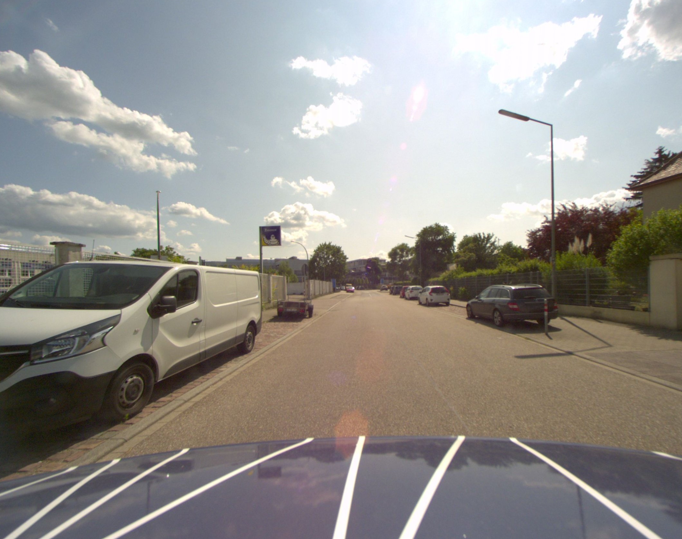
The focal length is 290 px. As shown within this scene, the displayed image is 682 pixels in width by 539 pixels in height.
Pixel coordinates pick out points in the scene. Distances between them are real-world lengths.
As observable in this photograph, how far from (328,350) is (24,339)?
18.0 feet

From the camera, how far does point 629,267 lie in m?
8.79

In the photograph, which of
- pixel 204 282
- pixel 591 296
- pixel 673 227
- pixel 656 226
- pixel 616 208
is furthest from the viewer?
pixel 616 208

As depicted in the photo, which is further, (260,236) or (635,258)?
(260,236)

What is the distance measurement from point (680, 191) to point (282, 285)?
25.8 m

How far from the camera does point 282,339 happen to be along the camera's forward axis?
31.3ft

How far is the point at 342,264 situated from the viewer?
72816mm

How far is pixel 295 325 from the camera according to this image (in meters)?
13.2

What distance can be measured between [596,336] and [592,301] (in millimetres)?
5525

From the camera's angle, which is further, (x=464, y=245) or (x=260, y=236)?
(x=464, y=245)

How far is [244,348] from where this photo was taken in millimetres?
6754

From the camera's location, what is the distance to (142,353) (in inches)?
148

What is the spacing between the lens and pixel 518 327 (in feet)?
32.6

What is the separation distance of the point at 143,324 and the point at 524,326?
36.7ft

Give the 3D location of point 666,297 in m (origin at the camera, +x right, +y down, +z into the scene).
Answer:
(9.20, 0.79, 7.57)

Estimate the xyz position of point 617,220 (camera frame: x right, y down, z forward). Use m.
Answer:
(18.59, -3.27, 18.57)

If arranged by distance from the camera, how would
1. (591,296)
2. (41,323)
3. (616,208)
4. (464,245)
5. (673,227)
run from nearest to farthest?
(41,323) < (673,227) < (591,296) < (616,208) < (464,245)

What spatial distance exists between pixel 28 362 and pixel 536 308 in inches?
430

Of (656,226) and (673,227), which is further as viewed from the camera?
(656,226)

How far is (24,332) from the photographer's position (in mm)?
3276

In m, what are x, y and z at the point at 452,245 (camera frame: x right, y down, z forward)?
(17.72, -3.70, 45.37)

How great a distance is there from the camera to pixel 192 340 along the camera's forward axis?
4.76 m

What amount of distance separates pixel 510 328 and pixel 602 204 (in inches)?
643
